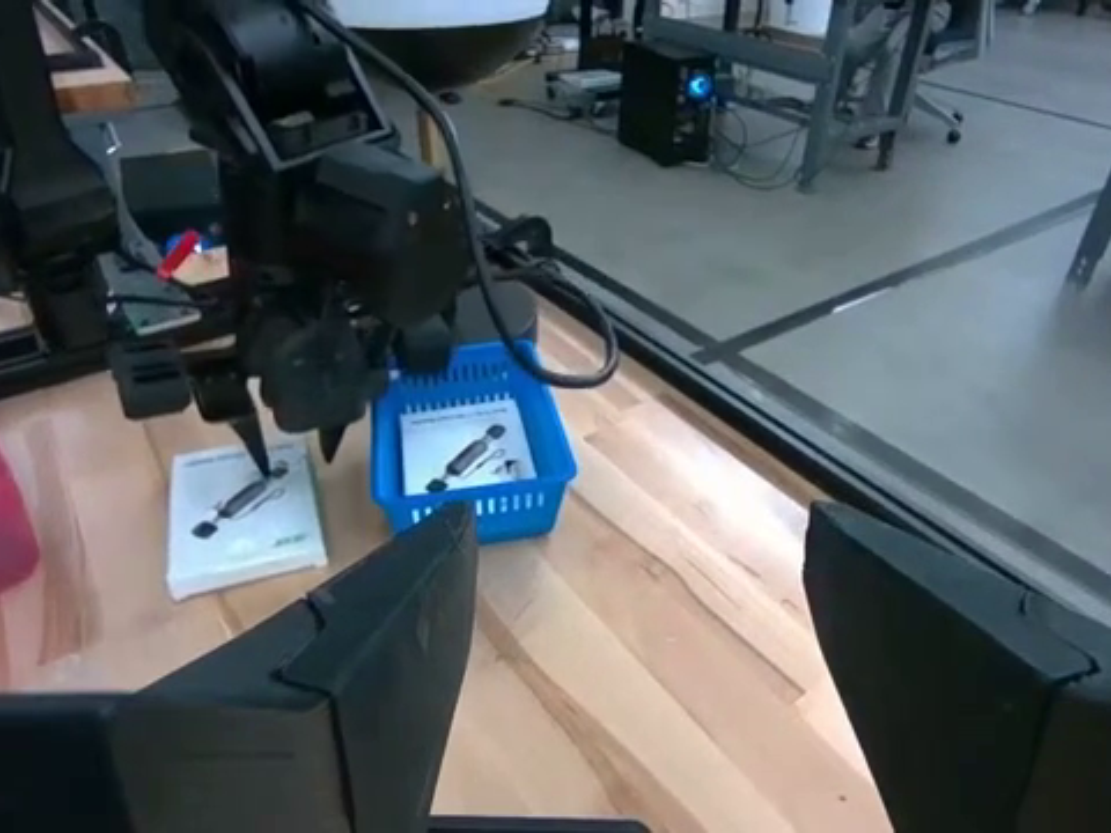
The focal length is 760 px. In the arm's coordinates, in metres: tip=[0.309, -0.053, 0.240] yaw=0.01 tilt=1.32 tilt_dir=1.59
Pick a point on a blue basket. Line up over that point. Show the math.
Blue basket: pixel (466, 459)
Spot straight below the gripper: below the image
Error right in the image ~ -0.095 m
Error up in the image ~ 0.304 m
Image right, in the arm's axes = (cos(yaw), sin(yaw)) = (cos(0.01), sin(0.01)) = (1.000, 0.010)
Image up, in the arm's axes = (-sin(yaw), cos(yaw)) = (-0.010, 1.000)
Move = error right * image right + error up * image up = -0.095 * (1.000, 0.010) + 0.304 * (-0.010, 1.000) = (-0.098, 0.303) m
Target = tip + move = (0.309, -0.053) + (-0.098, 0.303) = (0.211, 0.250) m
Distance to move = sqrt((-0.098)**2 + 0.303**2) = 0.318 m
Lined up to begin with (within 0.02 m)? 0.318 >= 0.02, so no
